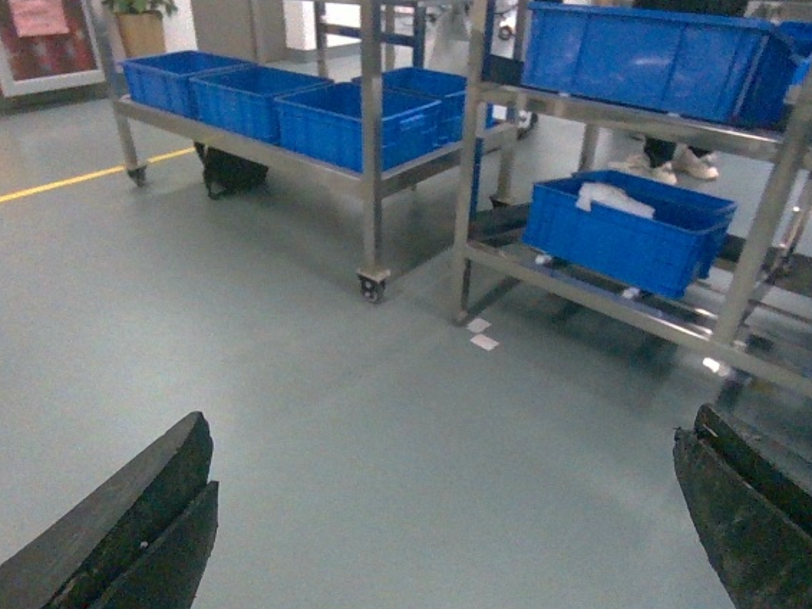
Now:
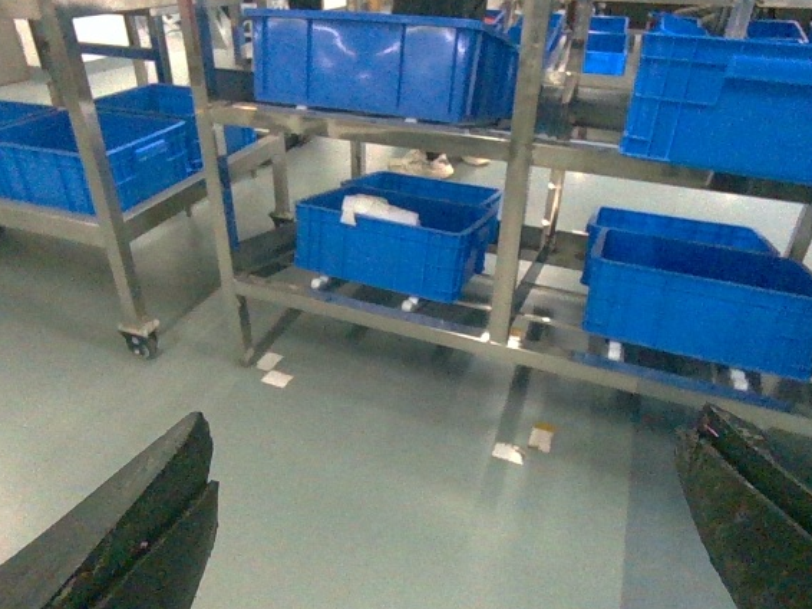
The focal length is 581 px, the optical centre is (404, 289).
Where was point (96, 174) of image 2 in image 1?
[371, 136]
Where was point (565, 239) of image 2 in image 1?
[805, 263]
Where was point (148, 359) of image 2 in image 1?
[374, 303]
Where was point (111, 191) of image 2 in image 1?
[378, 152]
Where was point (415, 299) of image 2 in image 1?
[636, 290]
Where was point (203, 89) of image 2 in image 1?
[478, 71]
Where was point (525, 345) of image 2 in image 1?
[752, 352]
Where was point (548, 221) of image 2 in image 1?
[785, 244]
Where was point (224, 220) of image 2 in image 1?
[470, 189]
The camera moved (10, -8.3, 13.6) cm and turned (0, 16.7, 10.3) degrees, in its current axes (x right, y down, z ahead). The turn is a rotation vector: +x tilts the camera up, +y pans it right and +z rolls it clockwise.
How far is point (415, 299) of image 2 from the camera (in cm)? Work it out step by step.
Match in image 1: (636, 290)
Lens distortion: small
Without the rotation = (636, 290) rotated by (0, -16.7, -10.3) degrees = (453, 266)
Disparity in x = 453 - 415 = 38 px
Pixels from centre = 453 - 404 = 49 px
Depth = (focal length * move right - pixels from centre * move ahead) / disparity = (581 * 10 - 49 * 13.6) / 38 = (5810 - 666.4) / 38 = 5143.6 / 38 = 135.4 cm
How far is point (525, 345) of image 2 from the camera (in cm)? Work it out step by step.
Match in image 1: (752, 352)
Lens distortion: small
Without the rotation = (752, 352) rotated by (0, -16.7, -10.3) degrees = (557, 303)
Disparity in y = 303 - 345 = -42 px
Pixels from centre = 303 - 289 = 14 px
Depth = (focal length * move down - pixels from centre * move ahead) / disparity = (581 * (-8.3) - 14 * 13.6) / (-42) = (-4822.3 - 190.4) / (-42) = -5012.7 / (-42) = 119.3 cm
